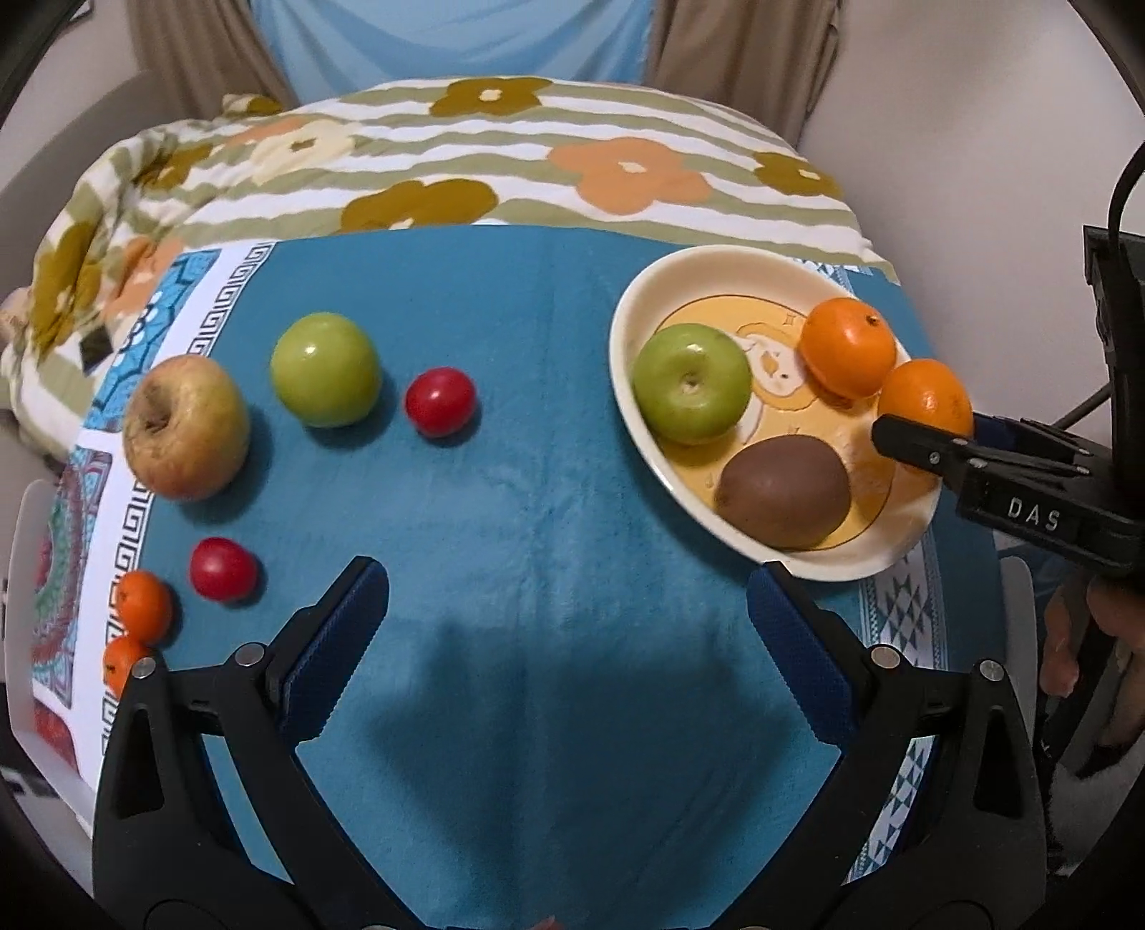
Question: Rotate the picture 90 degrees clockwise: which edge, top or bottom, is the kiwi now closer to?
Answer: bottom

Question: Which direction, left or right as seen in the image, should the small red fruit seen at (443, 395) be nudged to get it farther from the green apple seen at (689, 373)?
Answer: left

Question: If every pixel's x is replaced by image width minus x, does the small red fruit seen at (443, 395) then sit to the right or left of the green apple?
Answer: right

